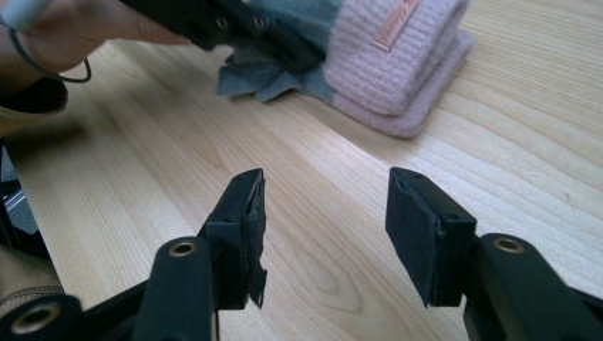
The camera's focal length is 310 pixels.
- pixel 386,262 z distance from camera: 149 mm
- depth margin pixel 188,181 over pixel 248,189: 114 mm
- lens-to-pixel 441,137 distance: 172 mm
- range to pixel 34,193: 233 mm
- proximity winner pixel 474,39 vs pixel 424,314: pixel 424,314
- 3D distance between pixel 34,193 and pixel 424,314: 279 mm
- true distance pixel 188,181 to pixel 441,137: 157 mm
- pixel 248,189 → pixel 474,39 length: 191 mm
